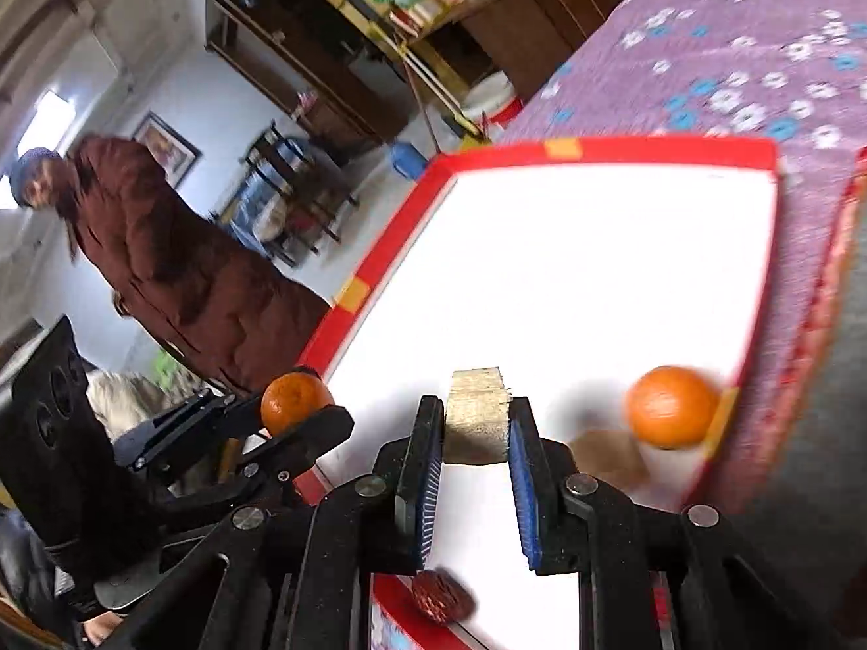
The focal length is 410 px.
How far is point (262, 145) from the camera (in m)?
2.50
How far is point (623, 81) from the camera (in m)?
0.29
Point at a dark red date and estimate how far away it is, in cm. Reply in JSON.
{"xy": [441, 595], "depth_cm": 13.8}
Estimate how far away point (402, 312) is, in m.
0.28
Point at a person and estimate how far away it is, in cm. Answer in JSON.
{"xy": [152, 266], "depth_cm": 66.4}
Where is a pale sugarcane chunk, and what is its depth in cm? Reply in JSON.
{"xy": [475, 414], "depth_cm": 11.0}
